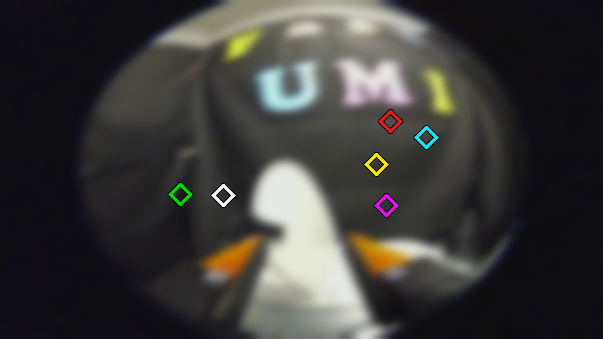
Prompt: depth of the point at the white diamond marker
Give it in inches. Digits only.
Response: 35.2

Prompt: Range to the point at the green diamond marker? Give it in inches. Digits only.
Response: 29.9

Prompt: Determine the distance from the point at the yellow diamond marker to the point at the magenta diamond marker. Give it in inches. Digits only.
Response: 10.3

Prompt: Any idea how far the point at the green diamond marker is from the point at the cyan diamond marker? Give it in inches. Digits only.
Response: 59.1

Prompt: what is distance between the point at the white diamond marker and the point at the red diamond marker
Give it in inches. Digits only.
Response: 42.5

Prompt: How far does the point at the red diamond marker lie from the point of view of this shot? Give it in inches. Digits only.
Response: 24.6

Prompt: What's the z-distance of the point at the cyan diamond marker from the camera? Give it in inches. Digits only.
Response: 23.6

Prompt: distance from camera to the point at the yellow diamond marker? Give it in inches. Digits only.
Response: 27.4

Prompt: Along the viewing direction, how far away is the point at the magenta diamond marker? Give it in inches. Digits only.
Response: 29.0

